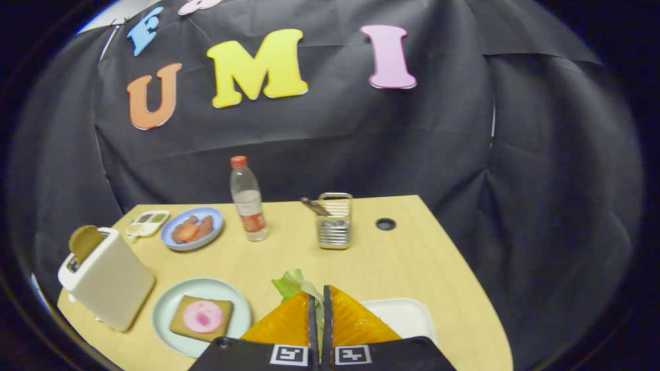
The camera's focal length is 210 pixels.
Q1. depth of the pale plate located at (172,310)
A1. 25.2 cm

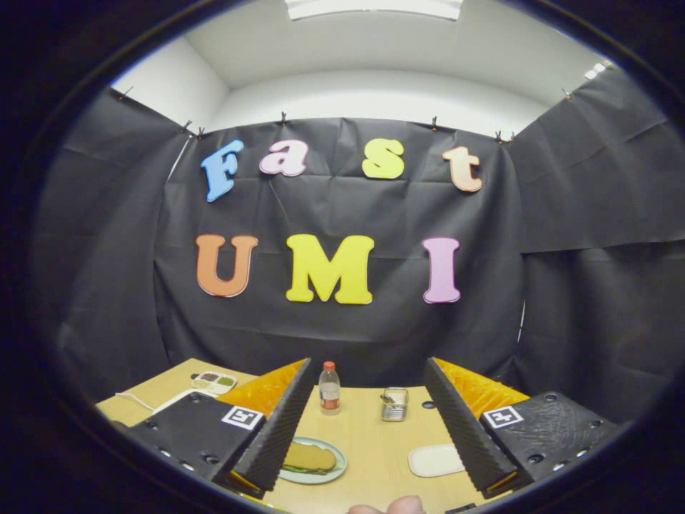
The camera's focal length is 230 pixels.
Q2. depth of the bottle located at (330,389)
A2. 55.6 cm

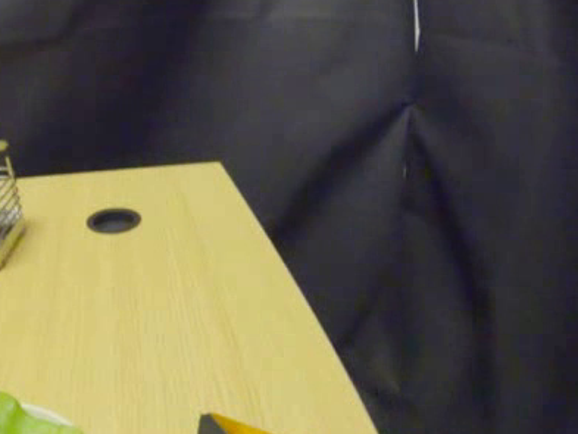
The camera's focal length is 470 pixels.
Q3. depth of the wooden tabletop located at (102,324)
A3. 32.3 cm

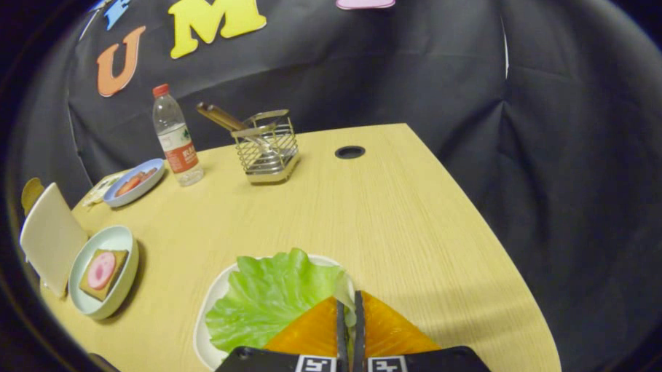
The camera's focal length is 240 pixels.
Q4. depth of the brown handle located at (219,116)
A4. 28.5 cm

